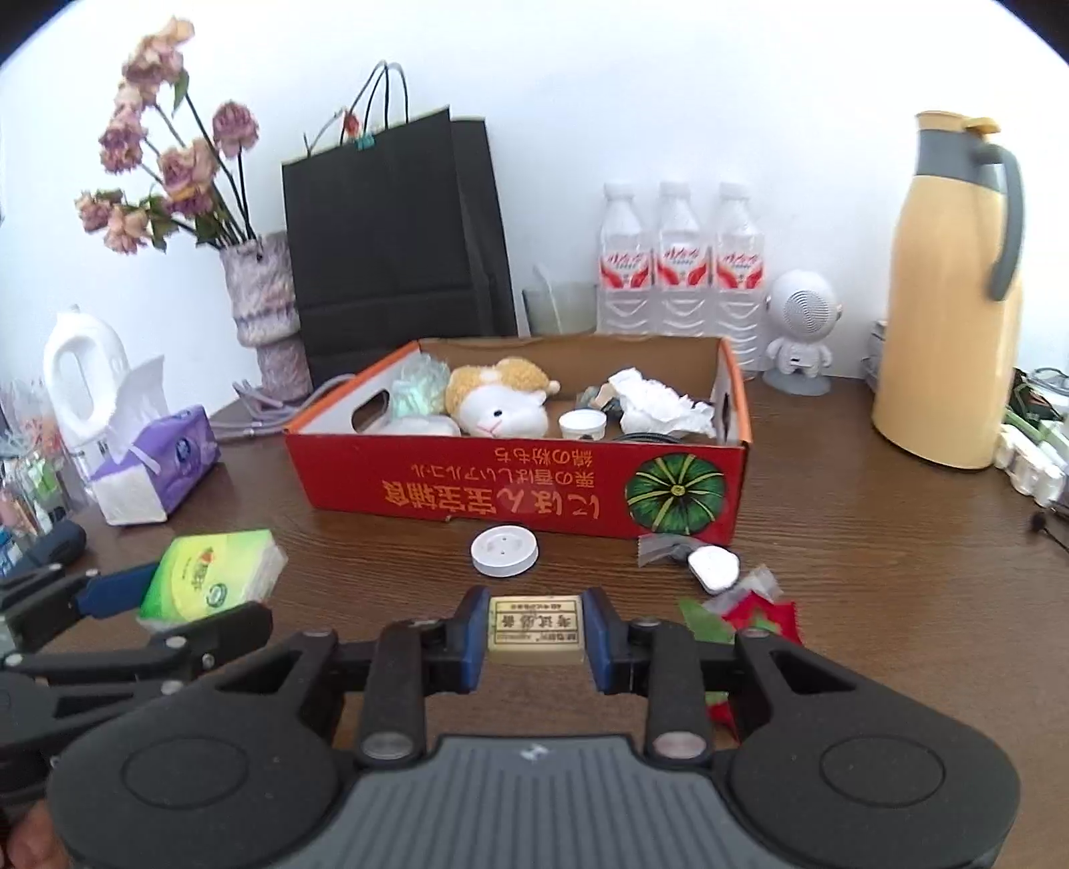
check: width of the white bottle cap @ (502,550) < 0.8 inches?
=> no
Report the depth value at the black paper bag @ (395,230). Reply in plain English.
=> Depth: 18.5 inches.
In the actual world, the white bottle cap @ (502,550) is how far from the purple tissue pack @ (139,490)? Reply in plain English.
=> I get 14.4 inches.
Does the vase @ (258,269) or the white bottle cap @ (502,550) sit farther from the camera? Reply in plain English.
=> The vase is the more distant one.
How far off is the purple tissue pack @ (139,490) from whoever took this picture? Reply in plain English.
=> I'd say 14.3 inches.
